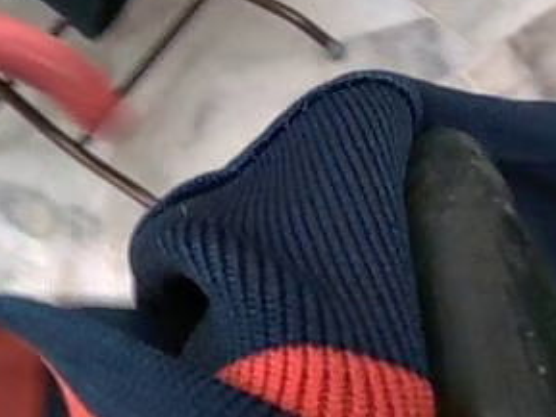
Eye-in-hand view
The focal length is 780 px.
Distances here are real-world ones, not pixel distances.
Going straight from point (389, 43) to point (97, 114) covers 117.5cm.
Point (495, 58) is at a depth of 115.9cm.
Going straight from point (341, 29) to point (495, 58) covers 28.1cm.
The z-distance from the camera to point (389, 43) is 125.9cm.
The distance between the camera and point (341, 29) comes out to 131.9cm.
The camera sees point (372, 241) at a depth of 6.2cm.
The camera depth at point (391, 233) is 6.3cm.
